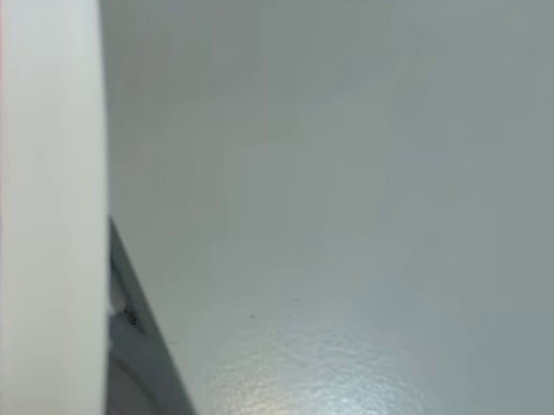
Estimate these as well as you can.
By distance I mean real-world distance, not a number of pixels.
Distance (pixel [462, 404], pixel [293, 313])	62 millimetres
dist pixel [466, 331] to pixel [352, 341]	36 millimetres
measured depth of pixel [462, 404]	273 millimetres
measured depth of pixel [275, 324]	258 millimetres
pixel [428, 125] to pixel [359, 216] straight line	37 millimetres
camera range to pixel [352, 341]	265 millimetres
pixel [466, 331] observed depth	268 millimetres
